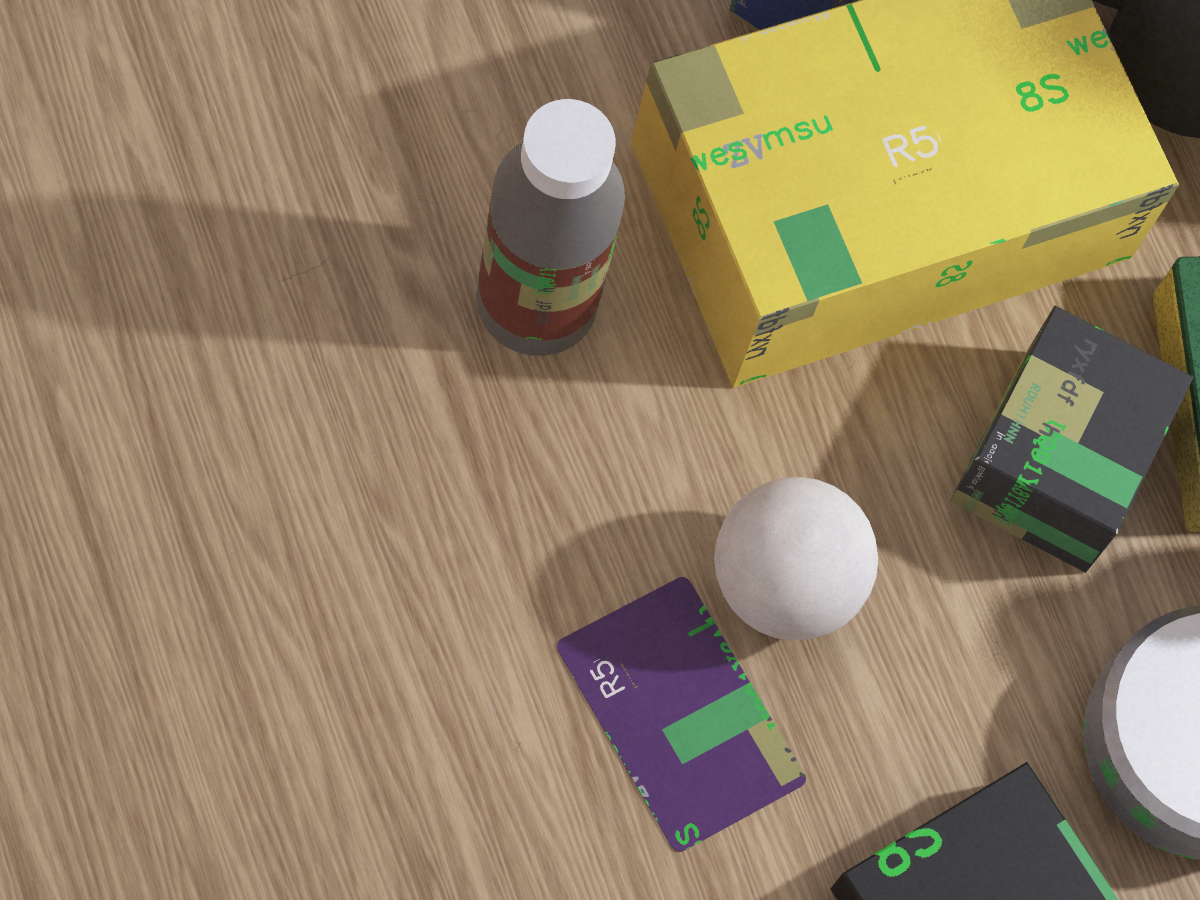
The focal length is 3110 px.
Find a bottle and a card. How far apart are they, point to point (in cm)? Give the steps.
Bottle: at (551, 230), depth: about 103.4 cm
Card: at (681, 713), depth: about 108.6 cm
Gap in the image plane: about 17.1 cm
Depth gap = 108.6 - 103.4 = 5.2 cm
Straight-line distance = sqrt(gap in the image plane^2 + depth gap^2) = sqrt(17.1^2 + 5.2^2) = 17.9 cm
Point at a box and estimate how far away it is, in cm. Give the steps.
Position in the image: (1072, 439)
Opposite edges: (1022, 538), (1123, 341)
Size in the image = sqrt((1123 - 1022)^2 + (538 - 341)^2) = 221 px
Actual size: about 7.9 cm
Depth = focal length * actual size / size in the image = 3110 * 7.9 / 221 = 111.2 cm
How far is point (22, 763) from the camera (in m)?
1.058
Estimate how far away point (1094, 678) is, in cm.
110.7
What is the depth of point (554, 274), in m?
1.058
